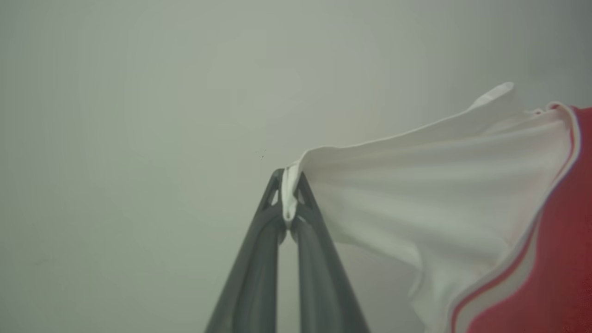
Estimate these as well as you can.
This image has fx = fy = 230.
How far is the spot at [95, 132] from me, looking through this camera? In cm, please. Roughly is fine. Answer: 37 cm
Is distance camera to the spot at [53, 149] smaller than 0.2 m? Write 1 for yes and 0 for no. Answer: 0
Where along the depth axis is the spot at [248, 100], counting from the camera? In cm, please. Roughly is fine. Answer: 39 cm
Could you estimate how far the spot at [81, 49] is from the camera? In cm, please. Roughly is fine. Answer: 36 cm
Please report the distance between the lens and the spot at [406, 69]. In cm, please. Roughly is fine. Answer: 42 cm
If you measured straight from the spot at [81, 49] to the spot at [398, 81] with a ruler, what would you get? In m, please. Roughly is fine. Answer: 0.55 m
